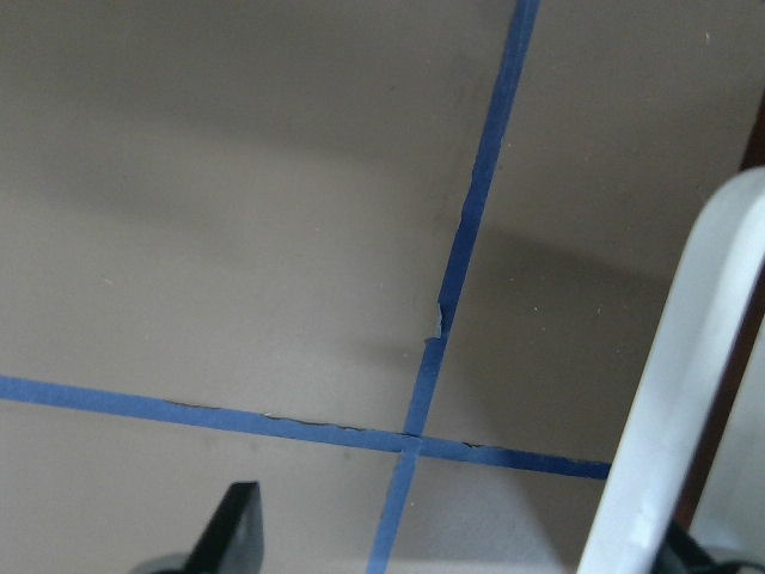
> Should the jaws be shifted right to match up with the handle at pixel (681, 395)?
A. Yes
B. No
A. Yes
